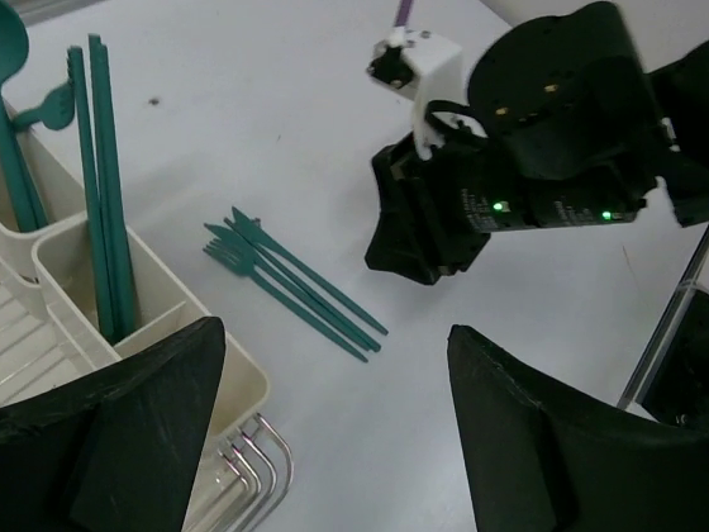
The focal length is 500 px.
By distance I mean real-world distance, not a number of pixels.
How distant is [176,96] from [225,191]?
0.413 ft

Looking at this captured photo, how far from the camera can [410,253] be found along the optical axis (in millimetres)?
367

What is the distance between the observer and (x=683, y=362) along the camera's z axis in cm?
53.3

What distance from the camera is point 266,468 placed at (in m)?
0.380

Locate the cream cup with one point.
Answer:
(61, 271)

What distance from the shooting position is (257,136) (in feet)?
1.721

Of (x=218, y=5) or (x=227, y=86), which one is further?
(x=218, y=5)

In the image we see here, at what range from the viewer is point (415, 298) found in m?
0.488

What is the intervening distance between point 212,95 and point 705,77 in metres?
0.445

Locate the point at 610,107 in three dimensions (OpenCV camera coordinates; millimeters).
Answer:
(114, -70, 220)

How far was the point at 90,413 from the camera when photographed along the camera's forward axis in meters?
0.077

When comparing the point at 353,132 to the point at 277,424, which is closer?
the point at 277,424

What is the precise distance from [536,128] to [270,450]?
0.302 metres

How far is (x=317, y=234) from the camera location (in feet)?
1.606

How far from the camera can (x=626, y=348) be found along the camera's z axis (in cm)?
53.4

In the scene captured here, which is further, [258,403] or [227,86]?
[227,86]

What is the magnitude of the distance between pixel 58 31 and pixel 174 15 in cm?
12.2

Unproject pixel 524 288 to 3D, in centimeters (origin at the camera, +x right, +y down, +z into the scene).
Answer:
(18.3, 2.4, 53.3)
